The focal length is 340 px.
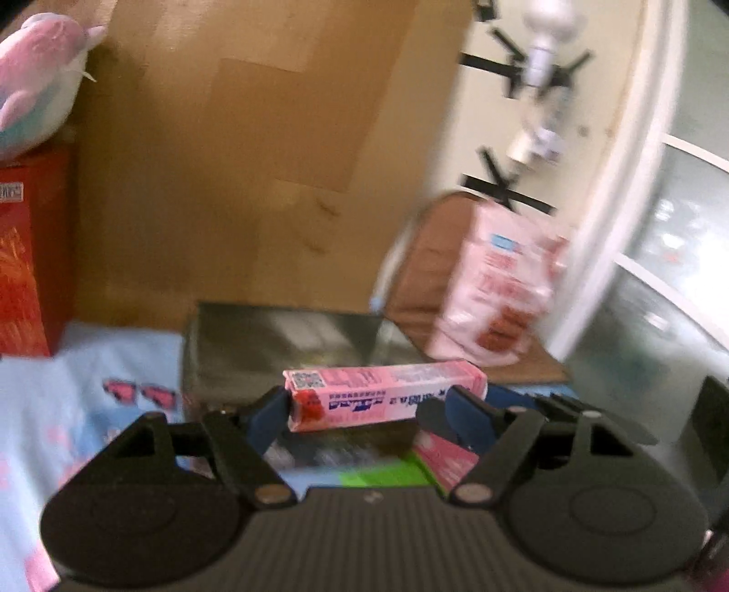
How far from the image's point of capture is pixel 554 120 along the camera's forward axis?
380 millimetres

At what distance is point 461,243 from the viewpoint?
0.466 meters

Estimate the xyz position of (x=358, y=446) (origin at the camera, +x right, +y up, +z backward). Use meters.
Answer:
(-0.011, -0.105, -0.252)

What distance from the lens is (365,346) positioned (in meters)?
0.306

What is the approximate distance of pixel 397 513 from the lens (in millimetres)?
51

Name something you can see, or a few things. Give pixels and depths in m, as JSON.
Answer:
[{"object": "long pink cardboard snack box", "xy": [383, 399], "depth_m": 0.165}, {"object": "green packet", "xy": [383, 474], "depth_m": 0.252}]

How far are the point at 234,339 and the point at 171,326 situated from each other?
0.165 m

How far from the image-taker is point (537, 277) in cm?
45.1

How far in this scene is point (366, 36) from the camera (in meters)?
0.268

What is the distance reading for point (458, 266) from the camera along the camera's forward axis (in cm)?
48.3

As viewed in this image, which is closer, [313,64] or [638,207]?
[313,64]

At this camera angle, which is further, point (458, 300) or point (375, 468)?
point (458, 300)

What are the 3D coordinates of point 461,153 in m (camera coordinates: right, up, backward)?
(0.119, 0.216, -0.412)

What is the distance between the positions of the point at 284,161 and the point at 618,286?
2.012ft

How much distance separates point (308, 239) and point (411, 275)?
0.519ft

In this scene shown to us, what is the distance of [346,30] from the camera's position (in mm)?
257

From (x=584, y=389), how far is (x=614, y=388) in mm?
69

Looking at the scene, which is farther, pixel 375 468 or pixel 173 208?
pixel 173 208
